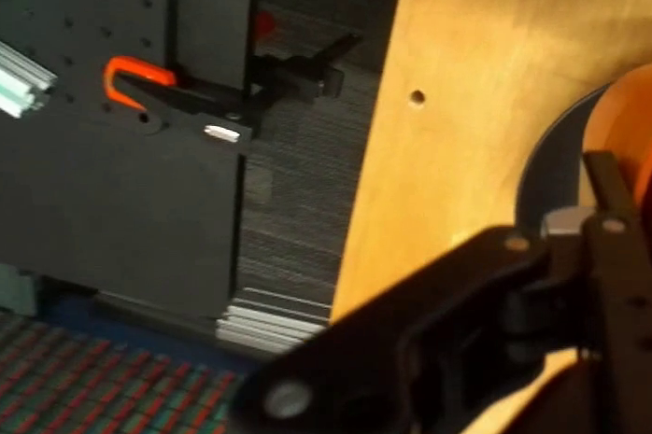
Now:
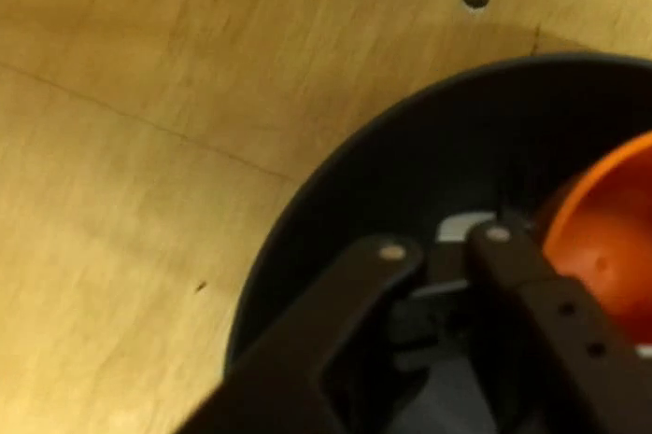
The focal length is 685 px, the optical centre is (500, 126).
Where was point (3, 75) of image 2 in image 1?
[433, 41]
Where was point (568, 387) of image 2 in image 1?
on the gripper
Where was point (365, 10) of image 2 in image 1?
out of view
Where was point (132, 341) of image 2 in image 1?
[514, 171]
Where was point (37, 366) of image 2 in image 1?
[469, 185]
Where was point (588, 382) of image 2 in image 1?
on the gripper
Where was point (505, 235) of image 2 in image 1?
on the gripper
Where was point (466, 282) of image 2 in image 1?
on the gripper
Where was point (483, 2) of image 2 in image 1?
out of view
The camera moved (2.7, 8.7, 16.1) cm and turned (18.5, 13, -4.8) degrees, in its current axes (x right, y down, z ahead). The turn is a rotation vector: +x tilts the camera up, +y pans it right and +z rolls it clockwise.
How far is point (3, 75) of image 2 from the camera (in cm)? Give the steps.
In image 1: (433, 41)
Lens distortion: small
Corrected for the turn = (433, 41) rotated by (-18.5, -13, 4.8) degrees = (265, 254)
Disparity in x = 265 - 3 = 262 px
Pixels from centre = 265 - 500 = -235 px
Depth = (focal length × move right - pixels from centre × move ahead) / disparity = (685 × 2.7 - (-235) × 16.1) / 262 = (1849.5 - (-3783.5)) / 262 = 5633 / 262 = 21.5 cm
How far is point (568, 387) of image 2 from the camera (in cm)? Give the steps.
In image 1: it moves with the camera, so can't triangulate
Depth ≈ 8.0 cm
